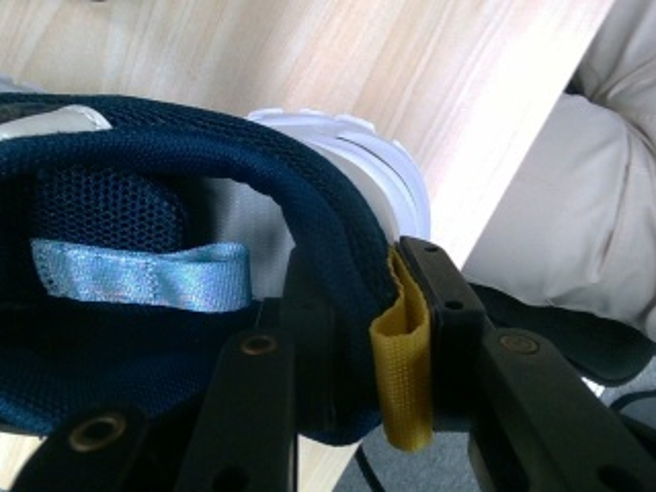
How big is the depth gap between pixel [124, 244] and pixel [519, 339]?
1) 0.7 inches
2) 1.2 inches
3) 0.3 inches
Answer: 2
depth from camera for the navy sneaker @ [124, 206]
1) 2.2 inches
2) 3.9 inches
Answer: 2
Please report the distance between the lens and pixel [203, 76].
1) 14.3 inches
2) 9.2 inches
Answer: 2
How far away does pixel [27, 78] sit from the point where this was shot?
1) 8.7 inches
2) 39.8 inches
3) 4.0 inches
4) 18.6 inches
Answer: 1
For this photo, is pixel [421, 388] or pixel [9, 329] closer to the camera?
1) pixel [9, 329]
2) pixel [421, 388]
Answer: 2
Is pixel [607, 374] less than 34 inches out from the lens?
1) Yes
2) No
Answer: 1
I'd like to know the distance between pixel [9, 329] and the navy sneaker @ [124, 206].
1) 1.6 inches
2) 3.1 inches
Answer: 1
